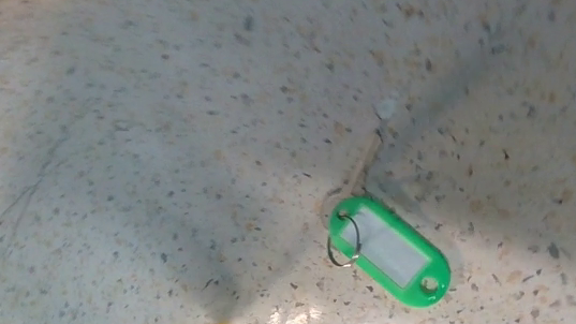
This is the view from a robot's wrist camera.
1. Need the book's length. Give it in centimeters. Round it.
book not found
